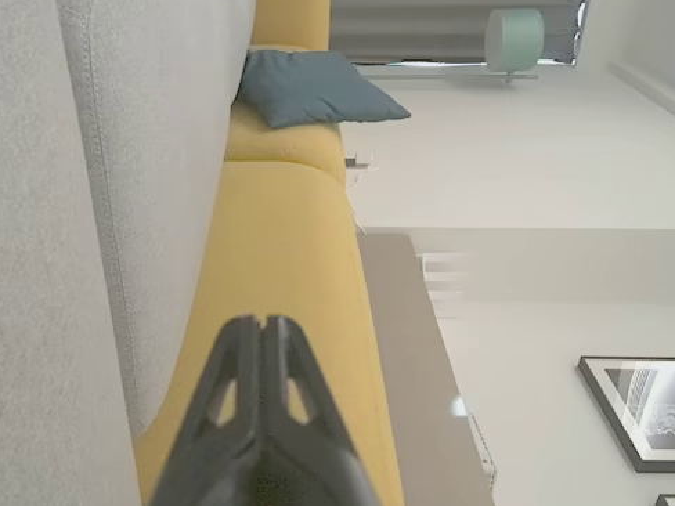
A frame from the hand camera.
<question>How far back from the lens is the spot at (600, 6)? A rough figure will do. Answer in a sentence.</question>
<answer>The camera is separated from the spot at (600, 6) by 3.8m.</answer>
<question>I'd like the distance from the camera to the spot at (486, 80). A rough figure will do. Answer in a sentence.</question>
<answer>The z-distance from the camera to the spot at (486, 80) is 3.7m.</answer>
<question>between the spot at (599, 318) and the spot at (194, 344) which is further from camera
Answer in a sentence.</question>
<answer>Between the spot at (194, 344) and the spot at (599, 318), the one that lies farther from the camera is the spot at (599, 318).</answer>
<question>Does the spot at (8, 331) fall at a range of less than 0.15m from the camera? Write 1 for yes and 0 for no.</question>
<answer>0</answer>
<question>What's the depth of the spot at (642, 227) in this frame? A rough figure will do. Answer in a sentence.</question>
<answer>The z-distance from the camera to the spot at (642, 227) is 2.2m.</answer>
